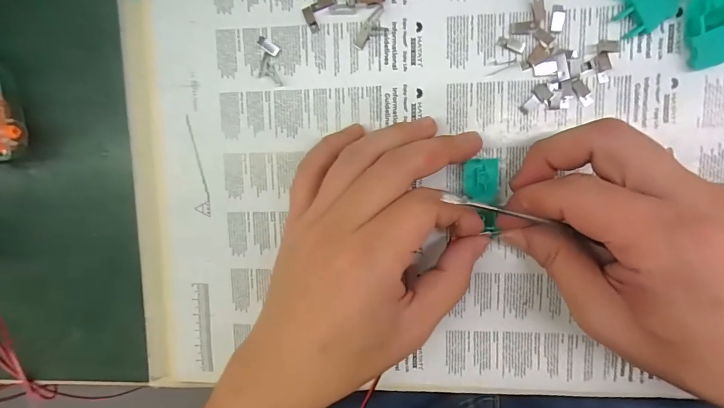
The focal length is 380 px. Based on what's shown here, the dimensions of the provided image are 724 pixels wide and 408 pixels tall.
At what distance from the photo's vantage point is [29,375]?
0.252 metres

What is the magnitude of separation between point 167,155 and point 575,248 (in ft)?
0.755

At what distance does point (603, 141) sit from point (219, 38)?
205mm

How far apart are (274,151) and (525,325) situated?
0.579 ft

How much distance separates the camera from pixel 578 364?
21.6 centimetres

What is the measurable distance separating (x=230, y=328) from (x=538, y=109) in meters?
0.221

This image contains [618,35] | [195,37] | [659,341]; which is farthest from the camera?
[195,37]

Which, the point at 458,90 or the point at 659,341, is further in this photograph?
the point at 458,90

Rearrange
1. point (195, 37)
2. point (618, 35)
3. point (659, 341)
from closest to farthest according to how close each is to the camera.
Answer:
point (659, 341) → point (618, 35) → point (195, 37)

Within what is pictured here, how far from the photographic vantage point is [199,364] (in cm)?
24.1

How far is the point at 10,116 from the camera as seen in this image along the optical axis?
0.231 m

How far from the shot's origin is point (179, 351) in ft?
0.800

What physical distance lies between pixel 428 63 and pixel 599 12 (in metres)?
0.090

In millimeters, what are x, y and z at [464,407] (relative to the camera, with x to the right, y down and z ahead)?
(82, 162, 305)

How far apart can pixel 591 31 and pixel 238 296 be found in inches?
9.74

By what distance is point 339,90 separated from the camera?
216 millimetres

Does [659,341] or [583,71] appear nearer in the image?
[659,341]

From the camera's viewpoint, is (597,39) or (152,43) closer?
(597,39)

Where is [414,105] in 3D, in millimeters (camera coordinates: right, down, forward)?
(29, -55, 212)

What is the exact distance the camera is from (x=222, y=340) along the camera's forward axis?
0.239m

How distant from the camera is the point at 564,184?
166 millimetres

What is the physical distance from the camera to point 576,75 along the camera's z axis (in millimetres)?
200

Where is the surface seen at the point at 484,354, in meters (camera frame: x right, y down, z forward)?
(0.071, 0.088, 0.222)
